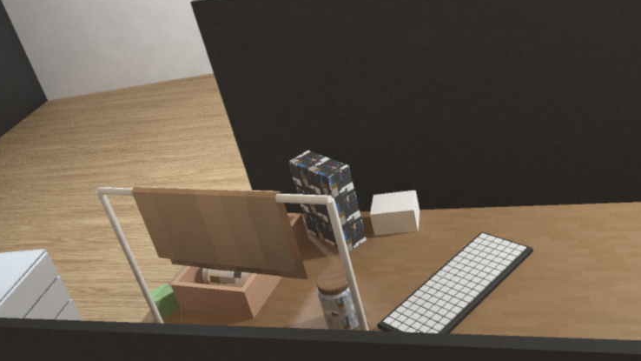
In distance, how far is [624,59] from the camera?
1.590 meters

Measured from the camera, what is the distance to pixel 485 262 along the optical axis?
4.651 ft

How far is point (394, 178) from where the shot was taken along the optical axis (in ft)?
6.396

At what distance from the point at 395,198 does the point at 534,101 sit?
1.447 ft

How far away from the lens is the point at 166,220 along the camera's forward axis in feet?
3.718

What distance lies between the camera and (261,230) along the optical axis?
104.4cm

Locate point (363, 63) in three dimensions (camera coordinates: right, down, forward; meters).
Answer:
(0.115, -0.313, 1.787)

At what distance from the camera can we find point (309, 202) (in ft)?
3.200

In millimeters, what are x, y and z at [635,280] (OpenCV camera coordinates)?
(605, 192, 1292)

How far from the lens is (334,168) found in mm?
1528

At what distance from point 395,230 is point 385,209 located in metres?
0.057

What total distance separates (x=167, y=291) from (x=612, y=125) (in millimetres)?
1162

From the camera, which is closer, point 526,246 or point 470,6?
point 526,246

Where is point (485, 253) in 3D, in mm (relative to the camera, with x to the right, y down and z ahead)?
(354, 157, 1443)

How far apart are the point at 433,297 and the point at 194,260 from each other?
50.2 cm

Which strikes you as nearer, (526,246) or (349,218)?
(526,246)

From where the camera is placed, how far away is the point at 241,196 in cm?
102.6

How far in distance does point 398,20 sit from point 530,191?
0.595 m

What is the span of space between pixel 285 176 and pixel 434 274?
2.480ft

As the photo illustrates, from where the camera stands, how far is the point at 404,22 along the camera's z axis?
1.697 m
